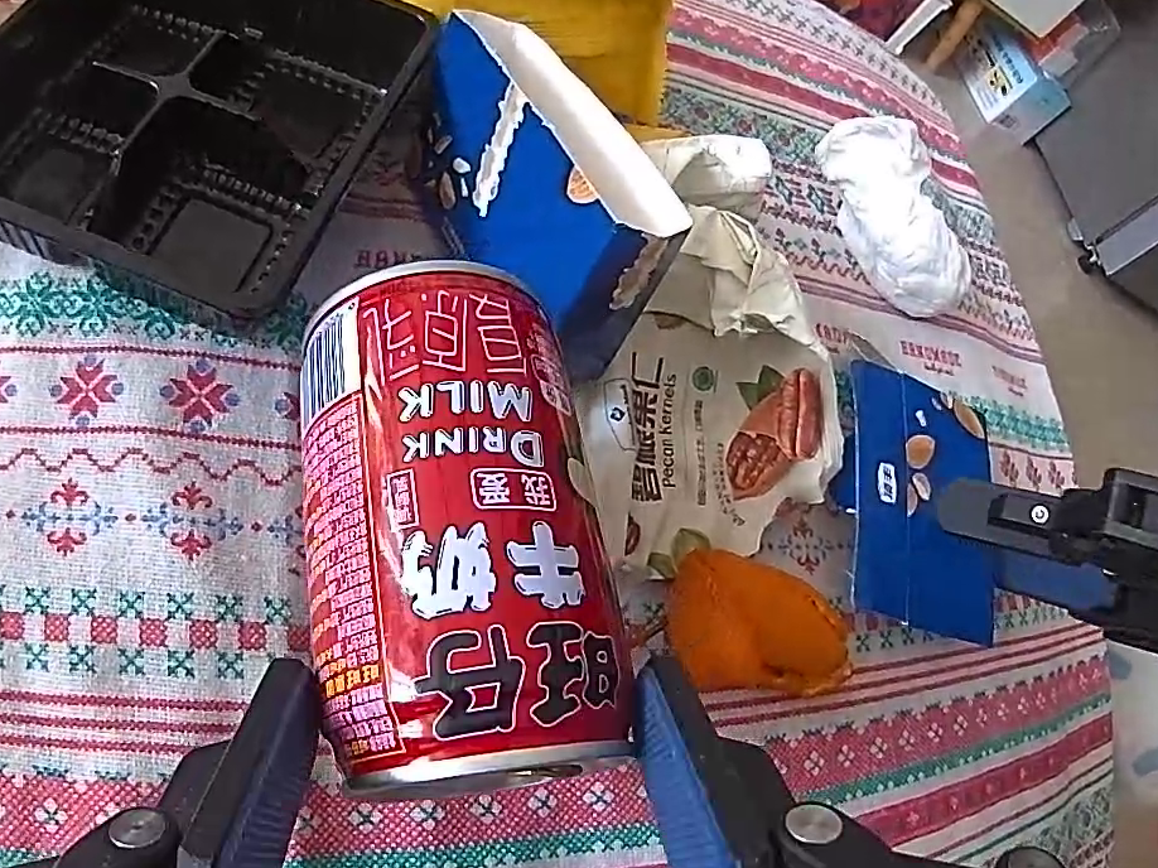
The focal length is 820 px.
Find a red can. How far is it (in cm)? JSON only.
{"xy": [464, 622], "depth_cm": 9.9}
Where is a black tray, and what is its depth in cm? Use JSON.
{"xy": [170, 121], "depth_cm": 19.1}
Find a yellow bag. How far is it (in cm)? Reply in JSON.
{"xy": [598, 8], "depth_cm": 22.8}
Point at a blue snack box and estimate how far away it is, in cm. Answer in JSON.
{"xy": [535, 178], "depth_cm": 18.3}
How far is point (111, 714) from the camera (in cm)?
16.2
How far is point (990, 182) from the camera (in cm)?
109.6
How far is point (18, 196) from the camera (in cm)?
19.1
